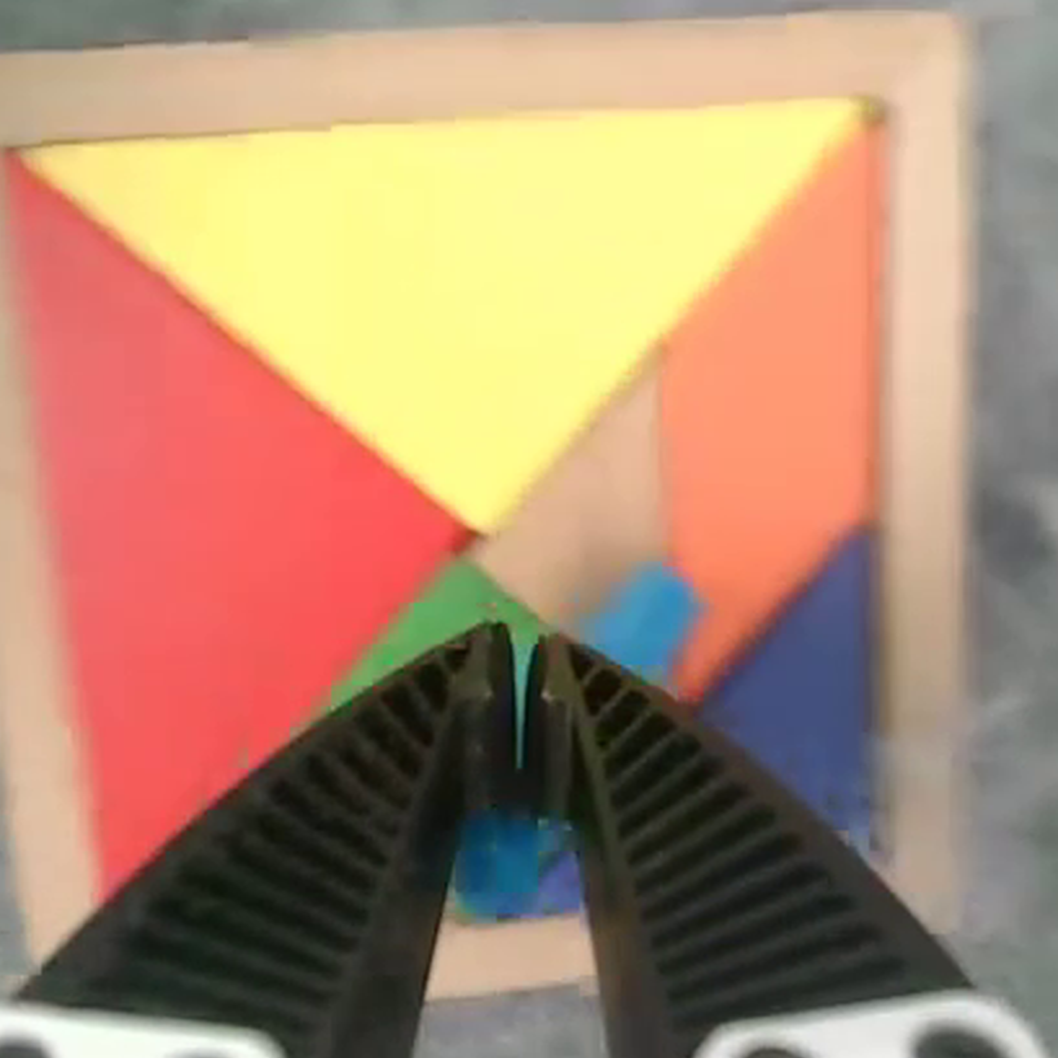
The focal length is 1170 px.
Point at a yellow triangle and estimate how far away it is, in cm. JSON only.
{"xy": [453, 275], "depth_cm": 14.5}
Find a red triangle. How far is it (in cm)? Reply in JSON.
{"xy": [195, 531], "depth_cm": 14.7}
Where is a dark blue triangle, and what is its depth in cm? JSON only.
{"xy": [800, 686], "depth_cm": 16.0}
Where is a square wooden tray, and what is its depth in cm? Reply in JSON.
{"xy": [922, 376], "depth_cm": 15.3}
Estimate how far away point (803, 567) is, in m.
0.156
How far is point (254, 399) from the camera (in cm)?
14.4
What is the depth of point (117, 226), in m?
0.140
